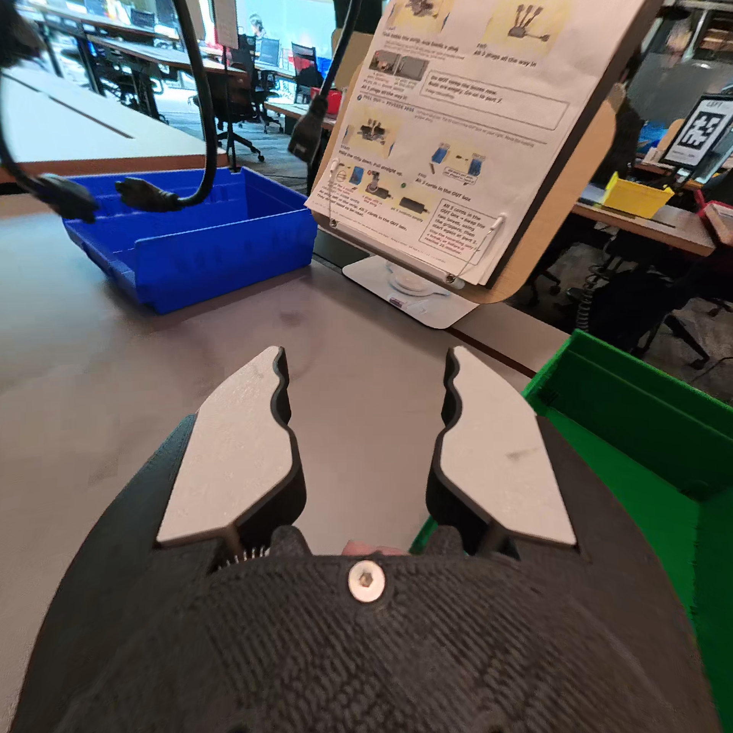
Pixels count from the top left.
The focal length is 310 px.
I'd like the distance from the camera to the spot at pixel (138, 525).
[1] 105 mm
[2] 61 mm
2
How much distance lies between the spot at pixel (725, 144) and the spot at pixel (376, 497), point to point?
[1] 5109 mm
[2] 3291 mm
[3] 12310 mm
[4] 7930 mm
2
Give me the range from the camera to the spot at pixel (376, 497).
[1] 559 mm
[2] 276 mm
2
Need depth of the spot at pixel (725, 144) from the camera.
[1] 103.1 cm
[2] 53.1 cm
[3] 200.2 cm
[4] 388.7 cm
3
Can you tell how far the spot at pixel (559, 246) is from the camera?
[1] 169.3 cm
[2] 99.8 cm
1
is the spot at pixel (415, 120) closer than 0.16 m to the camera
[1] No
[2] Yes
1
